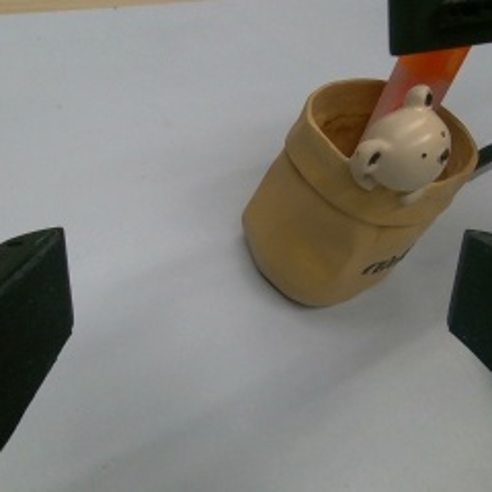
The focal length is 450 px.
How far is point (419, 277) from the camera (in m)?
0.237
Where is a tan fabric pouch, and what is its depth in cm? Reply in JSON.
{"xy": [333, 232], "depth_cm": 17.4}
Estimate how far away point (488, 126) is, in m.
0.353
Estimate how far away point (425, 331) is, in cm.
21.6
